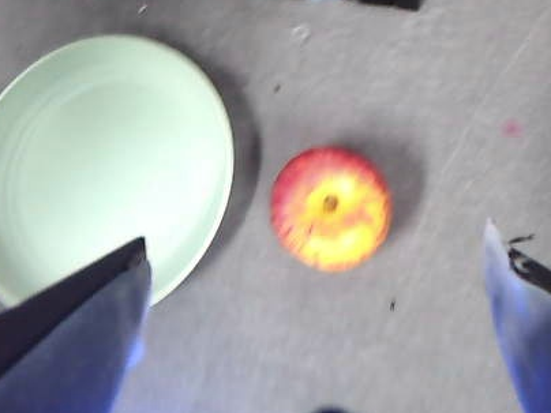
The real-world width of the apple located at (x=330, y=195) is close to 6.6 cm.
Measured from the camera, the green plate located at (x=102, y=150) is 44.7 cm away.
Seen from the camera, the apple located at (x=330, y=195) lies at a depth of 34.0 cm.
